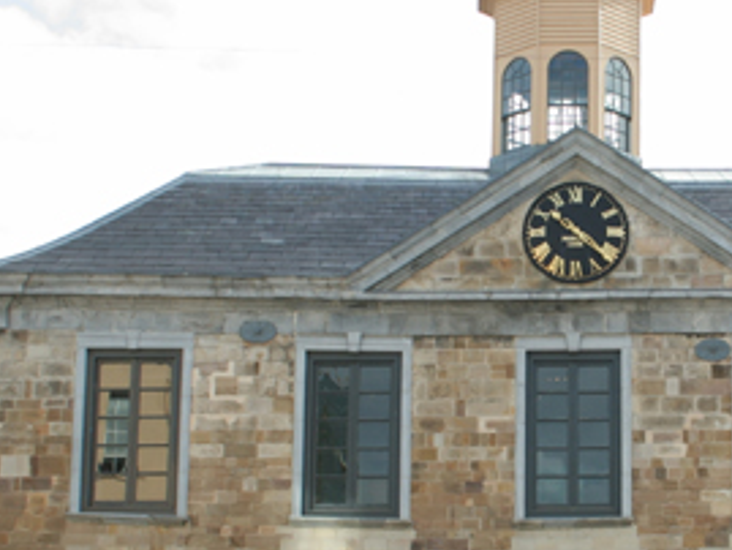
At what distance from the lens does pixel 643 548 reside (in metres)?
21.9

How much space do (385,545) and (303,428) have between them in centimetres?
189

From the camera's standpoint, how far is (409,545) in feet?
73.0

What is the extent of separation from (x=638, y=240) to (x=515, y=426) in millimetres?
2987

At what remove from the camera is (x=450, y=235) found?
75.1 ft

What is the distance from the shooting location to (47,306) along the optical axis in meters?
23.2

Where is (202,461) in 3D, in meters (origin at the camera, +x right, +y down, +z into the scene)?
(-2.12, 2.44, 22.70)

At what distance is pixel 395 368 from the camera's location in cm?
2288

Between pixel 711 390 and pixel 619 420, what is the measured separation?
129 cm

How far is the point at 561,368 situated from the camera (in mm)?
22724

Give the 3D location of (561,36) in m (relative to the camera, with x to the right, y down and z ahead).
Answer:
(3.26, -3.97, 28.57)

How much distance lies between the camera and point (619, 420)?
2239cm

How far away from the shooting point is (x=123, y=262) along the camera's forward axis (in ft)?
77.8

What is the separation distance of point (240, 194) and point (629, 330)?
654 centimetres

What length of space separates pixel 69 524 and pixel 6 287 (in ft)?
10.5

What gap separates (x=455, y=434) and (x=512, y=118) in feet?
26.3

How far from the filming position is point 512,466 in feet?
73.3

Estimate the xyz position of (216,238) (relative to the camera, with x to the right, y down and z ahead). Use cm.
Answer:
(-207, -51, 2444)
